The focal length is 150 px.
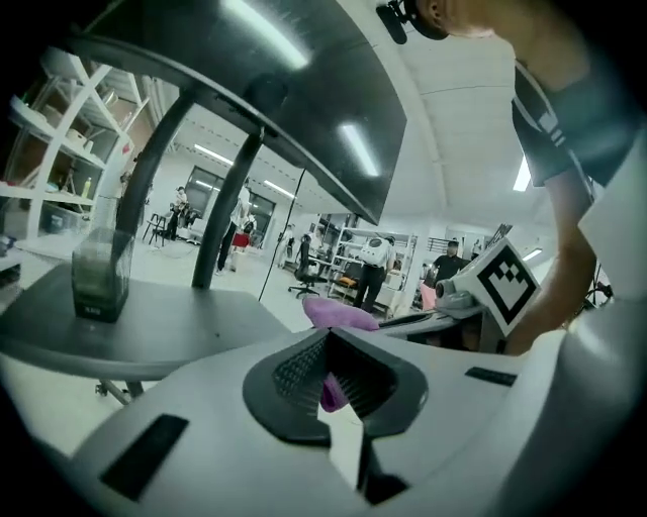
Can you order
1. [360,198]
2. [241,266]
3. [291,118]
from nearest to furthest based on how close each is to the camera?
[291,118] → [360,198] → [241,266]

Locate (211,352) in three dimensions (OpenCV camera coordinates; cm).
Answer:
(-15.9, 13.9, 16.3)

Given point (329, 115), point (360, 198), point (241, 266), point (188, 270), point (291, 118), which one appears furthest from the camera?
point (241, 266)

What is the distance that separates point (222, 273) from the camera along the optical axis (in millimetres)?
2629

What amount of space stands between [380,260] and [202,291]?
1.895m

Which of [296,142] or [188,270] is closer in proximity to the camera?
[296,142]

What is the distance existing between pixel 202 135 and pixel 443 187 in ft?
18.555

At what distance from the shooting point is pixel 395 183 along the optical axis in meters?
3.154

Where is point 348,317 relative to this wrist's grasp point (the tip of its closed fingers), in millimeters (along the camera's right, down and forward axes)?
(17, 17, 51)

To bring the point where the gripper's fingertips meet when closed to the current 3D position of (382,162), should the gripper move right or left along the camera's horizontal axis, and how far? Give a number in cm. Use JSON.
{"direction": "right", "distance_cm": 24.0}

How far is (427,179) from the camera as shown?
261.9 cm

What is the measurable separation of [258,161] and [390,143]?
4.184 metres

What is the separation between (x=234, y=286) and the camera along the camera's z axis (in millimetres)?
2198

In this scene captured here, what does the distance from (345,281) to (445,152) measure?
120.09 inches

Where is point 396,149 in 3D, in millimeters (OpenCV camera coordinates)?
(368, -540, 657)

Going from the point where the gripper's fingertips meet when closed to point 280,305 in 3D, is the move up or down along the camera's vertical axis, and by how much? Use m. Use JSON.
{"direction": "down", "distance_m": 0.667}

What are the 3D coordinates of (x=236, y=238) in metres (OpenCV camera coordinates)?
(-1.960, -0.340, 3.076)

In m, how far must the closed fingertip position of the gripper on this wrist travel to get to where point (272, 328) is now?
0.240

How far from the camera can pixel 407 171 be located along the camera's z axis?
261.3cm

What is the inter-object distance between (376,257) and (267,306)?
60.99 inches

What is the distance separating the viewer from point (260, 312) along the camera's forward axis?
0.334 meters

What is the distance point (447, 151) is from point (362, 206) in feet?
8.846

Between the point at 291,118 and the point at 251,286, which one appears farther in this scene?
the point at 251,286

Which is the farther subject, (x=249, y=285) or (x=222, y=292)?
(x=249, y=285)

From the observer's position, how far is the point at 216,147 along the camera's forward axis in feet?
10.080

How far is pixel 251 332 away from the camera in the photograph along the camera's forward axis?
0.249m

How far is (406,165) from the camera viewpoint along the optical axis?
2469 millimetres
